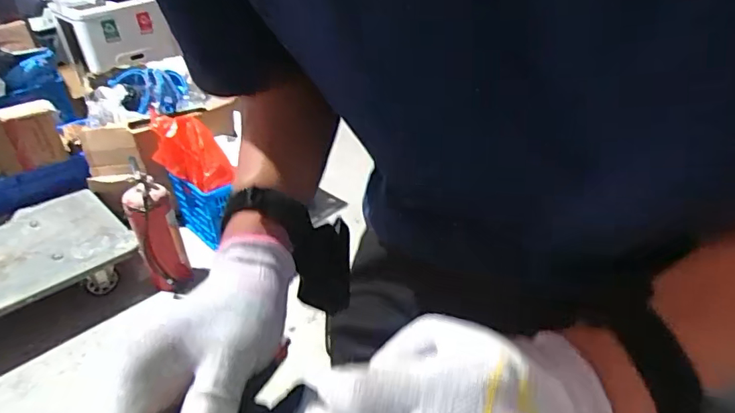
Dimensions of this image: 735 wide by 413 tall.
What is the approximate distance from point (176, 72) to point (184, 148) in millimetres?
700

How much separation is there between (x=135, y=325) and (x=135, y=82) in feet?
3.634

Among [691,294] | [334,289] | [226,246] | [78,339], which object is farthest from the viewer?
[78,339]

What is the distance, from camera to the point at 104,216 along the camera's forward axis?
1.813 meters

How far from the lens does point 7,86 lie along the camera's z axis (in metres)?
2.285

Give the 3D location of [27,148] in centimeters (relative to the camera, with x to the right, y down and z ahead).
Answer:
(-124.8, -21.3, 187.6)

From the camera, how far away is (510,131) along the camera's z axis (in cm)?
33.4

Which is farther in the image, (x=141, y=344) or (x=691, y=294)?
(x=141, y=344)

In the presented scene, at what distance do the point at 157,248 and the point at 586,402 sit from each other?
158.2 centimetres

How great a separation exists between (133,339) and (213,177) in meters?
0.607

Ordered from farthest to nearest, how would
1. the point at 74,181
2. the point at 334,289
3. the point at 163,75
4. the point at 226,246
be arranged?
the point at 163,75, the point at 74,181, the point at 334,289, the point at 226,246

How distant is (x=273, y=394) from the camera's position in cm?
29.5

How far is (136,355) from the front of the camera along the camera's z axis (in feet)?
5.360

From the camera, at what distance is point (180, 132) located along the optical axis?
1812 mm

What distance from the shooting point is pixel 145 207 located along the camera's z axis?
1.551m

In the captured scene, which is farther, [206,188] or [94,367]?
[206,188]

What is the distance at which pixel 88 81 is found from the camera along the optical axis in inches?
86.57

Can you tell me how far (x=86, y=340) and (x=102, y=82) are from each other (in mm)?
1160

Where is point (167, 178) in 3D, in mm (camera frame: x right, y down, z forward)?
(-737, -105, 1882)

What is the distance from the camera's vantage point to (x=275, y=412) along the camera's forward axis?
29.2cm

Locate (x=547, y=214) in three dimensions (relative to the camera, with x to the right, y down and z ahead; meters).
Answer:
(0.115, 0.005, 0.326)

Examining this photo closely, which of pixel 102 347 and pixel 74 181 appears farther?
pixel 74 181

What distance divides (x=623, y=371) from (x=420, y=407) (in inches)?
4.20
